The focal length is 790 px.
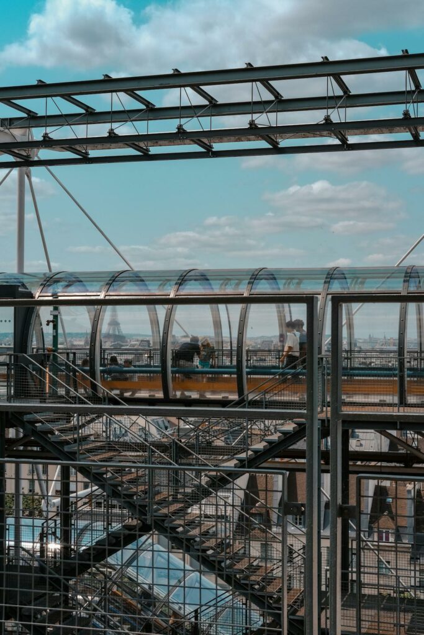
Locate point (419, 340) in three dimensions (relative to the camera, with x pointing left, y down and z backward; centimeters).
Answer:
(-414, 45, -1570)

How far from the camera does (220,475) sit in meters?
14.0

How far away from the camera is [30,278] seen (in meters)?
18.9

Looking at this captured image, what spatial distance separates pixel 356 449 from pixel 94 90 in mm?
9590

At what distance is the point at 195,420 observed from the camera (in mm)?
16094

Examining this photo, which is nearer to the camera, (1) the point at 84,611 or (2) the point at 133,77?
(1) the point at 84,611

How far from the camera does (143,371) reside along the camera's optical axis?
17000 mm

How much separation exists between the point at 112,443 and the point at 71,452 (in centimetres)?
110

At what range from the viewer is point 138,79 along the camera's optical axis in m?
15.4

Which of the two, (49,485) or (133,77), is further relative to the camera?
(49,485)

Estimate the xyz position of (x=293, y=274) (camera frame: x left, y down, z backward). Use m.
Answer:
(-1.78, -0.94, -17.19)

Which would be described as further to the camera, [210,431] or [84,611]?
[210,431]

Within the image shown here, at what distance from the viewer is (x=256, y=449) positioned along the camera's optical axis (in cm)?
1496

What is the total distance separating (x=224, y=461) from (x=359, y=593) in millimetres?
12082

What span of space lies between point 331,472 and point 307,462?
13cm

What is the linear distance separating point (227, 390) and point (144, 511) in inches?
161

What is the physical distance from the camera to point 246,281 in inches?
673

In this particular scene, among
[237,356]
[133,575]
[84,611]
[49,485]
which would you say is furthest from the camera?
[49,485]

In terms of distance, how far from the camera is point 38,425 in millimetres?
15227

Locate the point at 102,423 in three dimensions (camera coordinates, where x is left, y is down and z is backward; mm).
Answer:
(1943, 1882, -13969)

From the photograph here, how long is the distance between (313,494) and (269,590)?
1034cm

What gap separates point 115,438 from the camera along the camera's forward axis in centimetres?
1547

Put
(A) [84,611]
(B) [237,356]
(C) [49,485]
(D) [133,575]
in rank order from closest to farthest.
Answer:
1. (A) [84,611]
2. (D) [133,575]
3. (B) [237,356]
4. (C) [49,485]
